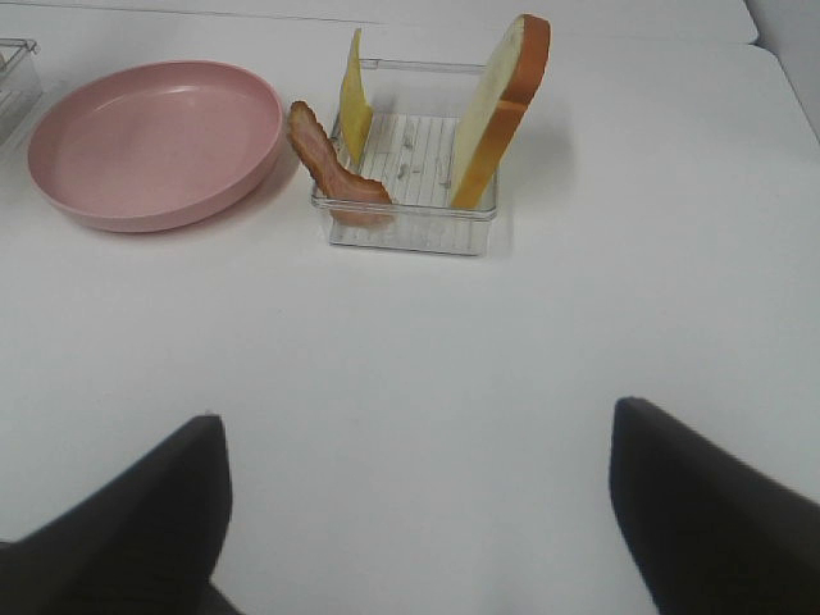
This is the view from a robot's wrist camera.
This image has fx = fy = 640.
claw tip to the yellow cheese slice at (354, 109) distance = 17.7 in
